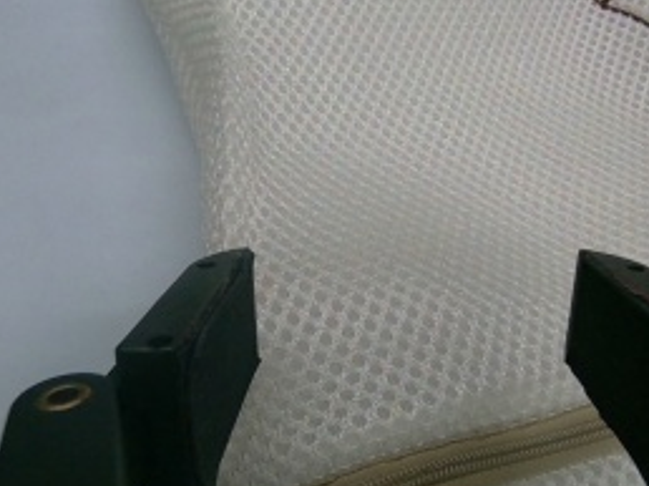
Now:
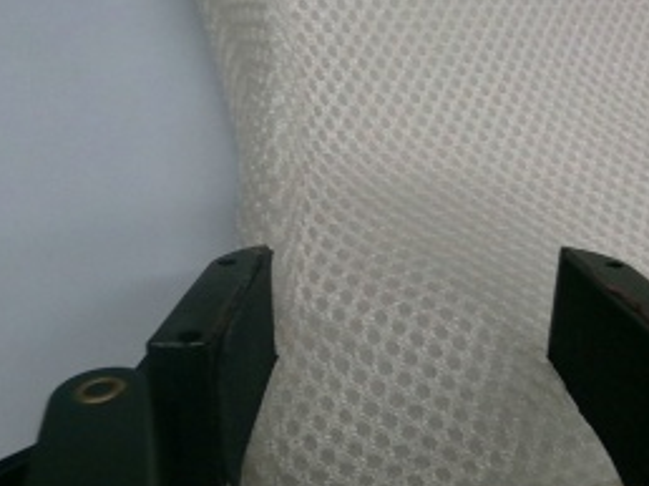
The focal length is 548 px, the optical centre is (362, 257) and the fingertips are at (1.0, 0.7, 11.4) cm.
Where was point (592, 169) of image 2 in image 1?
[510, 166]
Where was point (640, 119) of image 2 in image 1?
[550, 124]
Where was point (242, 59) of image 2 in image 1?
[199, 75]
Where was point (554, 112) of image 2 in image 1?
[475, 118]
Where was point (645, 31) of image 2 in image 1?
[550, 52]
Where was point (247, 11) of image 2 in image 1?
[201, 34]
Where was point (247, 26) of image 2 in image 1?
[201, 46]
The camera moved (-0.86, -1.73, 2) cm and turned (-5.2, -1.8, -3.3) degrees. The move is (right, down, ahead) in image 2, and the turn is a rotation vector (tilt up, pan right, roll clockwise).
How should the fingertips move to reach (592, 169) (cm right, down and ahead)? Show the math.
Match in image 1: (510, 166)
Lens distortion: small
Without the rotation = (510, 166) rotated by (5.2, 1.8, 3.3) degrees = (538, 122)
Shift in x = 538 − 592 = -54 px
Pixels from centre = 538 − 362 = 176 px
Depth = (focal length × move right − pixels from centre × move ahead) / shift = (548 × (-0.86) − 176 × 2) / (-54) = (-471.28 − 352) / (-54) = -823.28 / (-54) = 15.2 cm
Right of the camera = (x − centre x) × depth / focal length = (592 − 362) × 15.2 / 548 = 6.4 cm
Down from the camera = (y − centre y) × depth / focal length = (169 − 257) × 15.2 / 548 = -2.4 cm
Offset = (right, down, depth) − fingertips = (6.4, -2.4, 15.2) − (1.0, 0.7, 11.4) = (5.4, -3.1, 3.8) cm
Would closing now pinch that exact spot? no
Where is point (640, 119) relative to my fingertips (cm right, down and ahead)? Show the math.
Match in image 1: (550, 124)
Lens distortion: small
Without the rotation = (550, 124) rotated by (5.2, 1.8, 3.3) degrees = (584, 80)
Shift in x = 584 − 640 = -56 px
Pixels from centre = 584 − 362 = 222 px
Depth = (focal length × move right − pixels from centre × move ahead) / shift = (548 × (-0.86) − 222 × 2) / (-56) = (-471.28 − 444) / (-56) = -915.28 / (-56) = 16.3 cm
Right of the camera = (x − centre x) × depth / focal length = (640 − 362) × 16.3 / 548 = 8.3 cm
Down from the camera = (y − centre y) × depth / focal length = (119 − 257) × 16.3 / 548 = -4.1 cm
Offset = (right, down, depth) − fingertips = (8.3, -4.1, 16.3) − (1.0, 0.7, 11.4) = (7.3, -4.8, 4.9) cm
Would closing now pinch that exact spot? no
